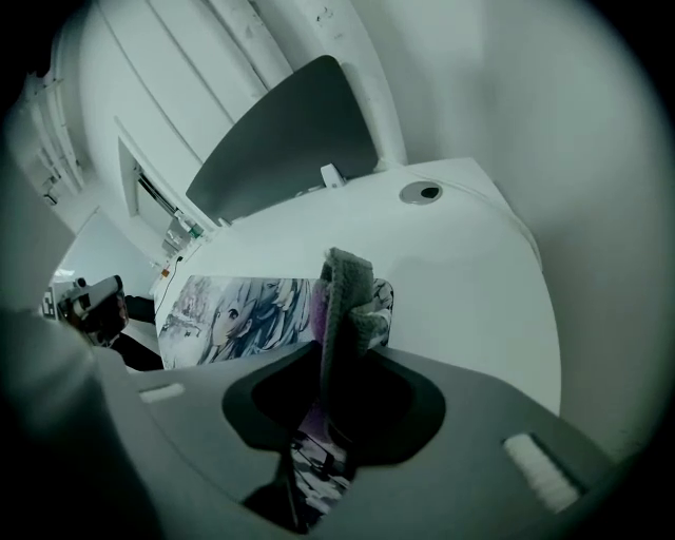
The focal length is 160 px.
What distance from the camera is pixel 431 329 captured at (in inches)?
4.60

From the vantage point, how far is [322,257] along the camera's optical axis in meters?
0.230

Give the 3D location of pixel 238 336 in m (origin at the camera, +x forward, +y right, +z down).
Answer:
(0.206, -0.150, 0.110)

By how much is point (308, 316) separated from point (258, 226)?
0.380 m

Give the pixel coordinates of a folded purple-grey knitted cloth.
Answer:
[348, 287]

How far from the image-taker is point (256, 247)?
359 millimetres

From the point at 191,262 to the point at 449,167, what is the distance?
1.124 meters

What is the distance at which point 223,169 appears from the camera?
386mm

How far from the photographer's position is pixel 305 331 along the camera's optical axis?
0.167 meters

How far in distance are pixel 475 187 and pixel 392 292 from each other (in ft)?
0.695

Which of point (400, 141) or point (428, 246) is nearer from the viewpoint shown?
point (428, 246)

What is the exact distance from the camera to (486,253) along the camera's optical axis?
12.8 centimetres

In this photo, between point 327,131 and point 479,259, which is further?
point 327,131

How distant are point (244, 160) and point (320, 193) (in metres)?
0.236

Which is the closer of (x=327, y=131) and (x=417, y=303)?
(x=417, y=303)

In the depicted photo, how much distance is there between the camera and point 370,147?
27.0 cm

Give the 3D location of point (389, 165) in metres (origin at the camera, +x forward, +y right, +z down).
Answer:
(0.305, 0.111, -0.215)

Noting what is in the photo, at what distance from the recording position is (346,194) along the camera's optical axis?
320 millimetres
